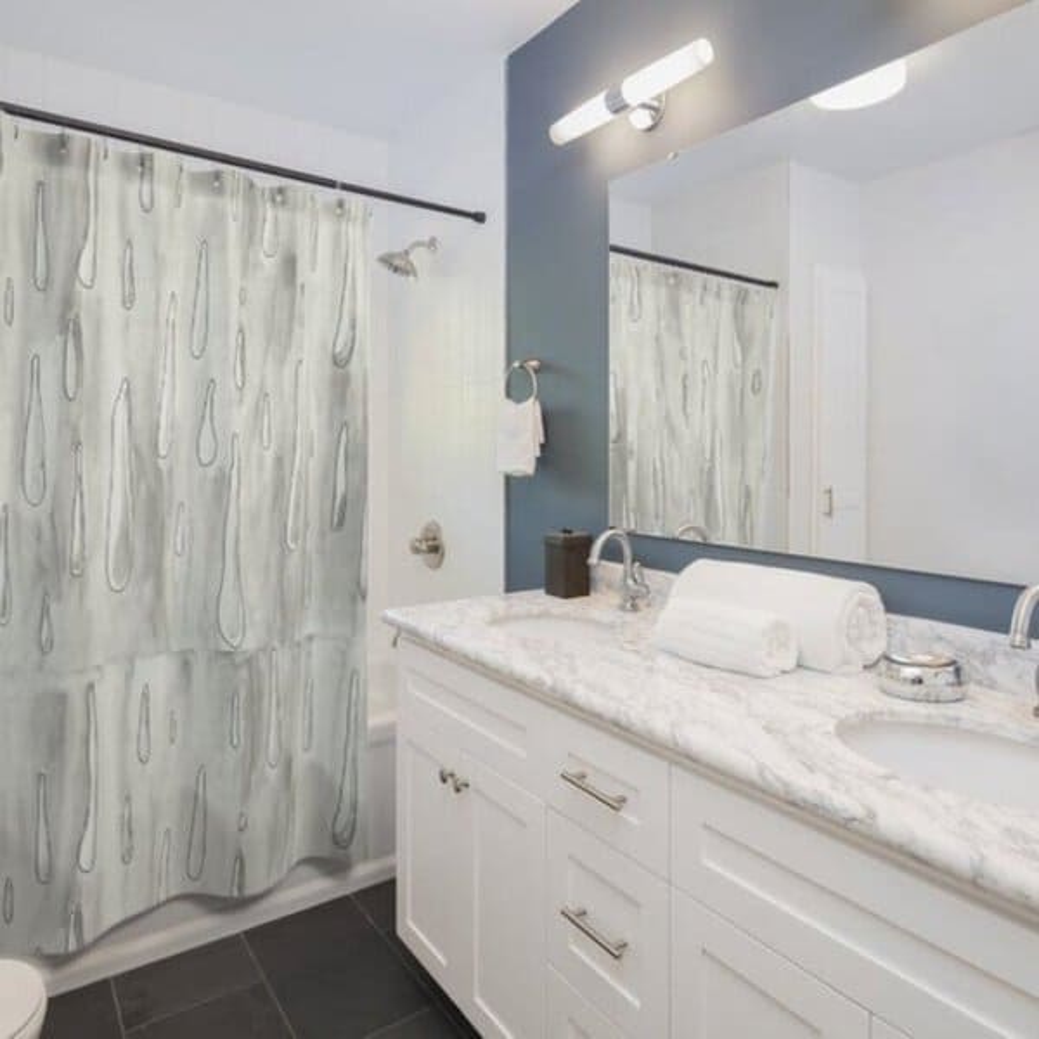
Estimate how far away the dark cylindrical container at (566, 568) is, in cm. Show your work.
Opposite edges: (568, 529), (568, 598)
Actual span ≈ 17.5 cm
Apparent span = 598 - 529 = 69 px
Focal length ≈ 740 px
Depth = focal length * actual span / apparent span = 740 * 17.5 / 69 = 187.7 cm
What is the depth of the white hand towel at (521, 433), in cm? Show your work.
Opposite edges: (529, 397), (526, 477)
Actual span ≈ 21.1 cm
Apparent span = sqrt((529 - 526)^2 + (477 - 397)^2) = 80 px
Depth = focal length * actual span / apparent span = 740 * 21.1 / 80 = 195.2 cm
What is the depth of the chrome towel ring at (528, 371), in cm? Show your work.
Opposite edges: (530, 358), (530, 398)
Actual span ≈ 11.3 cm
Apparent span = 398 - 358 = 40 px
Depth = focal length * actual span / apparent span = 740 * 11.3 / 40 = 209.1 cm
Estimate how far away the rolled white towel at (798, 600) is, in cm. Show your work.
Opposite edges: (668, 594), (887, 636)
Actual span ≈ 37.5 cm
Apparent span = sqrt((887 - 668)^2 + (636 - 594)^2) = 223 px
Depth = focal length * actual span / apparent span = 740 * 37.5 / 223 = 124.4 cm
